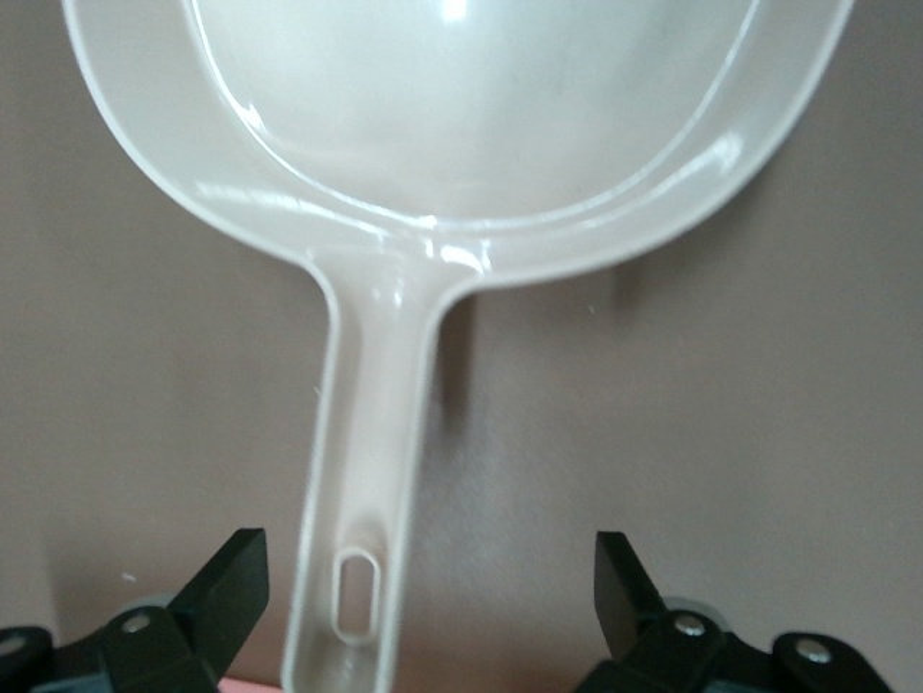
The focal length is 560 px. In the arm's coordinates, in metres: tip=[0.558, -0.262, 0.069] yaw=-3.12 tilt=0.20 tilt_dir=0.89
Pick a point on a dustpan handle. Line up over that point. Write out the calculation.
Dustpan handle: pixel (362, 490)
Going straight down, the gripper lands at: (463, 459)
Error right in the image ≈ -0.021 m
Error up in the image ≈ 0.021 m, after correcting for the viewing angle (in raw pixels, the point is below the landing spot)
Image right, in the arm's axes = (cos(yaw), sin(yaw)) = (cos(-3.12), sin(-3.12)) = (-1.000, -0.022)
Image up, in the arm's axes = (-sin(yaw), cos(yaw)) = (0.022, -1.000)
Move = error right × image right + error up × image up = -0.021 × (-1.000, -0.022) + 0.021 × (0.022, -1.000) = (0.021, -0.021) m
Goal = tip + move = (0.558, -0.262) + (0.021, -0.021) = (0.579, -0.283) m
Distance to move = √(0.021² + (-0.021)²) = 0.030 m
Lined up before moving (within 0.02 m)? 0.030 ≥ 0.02, so no
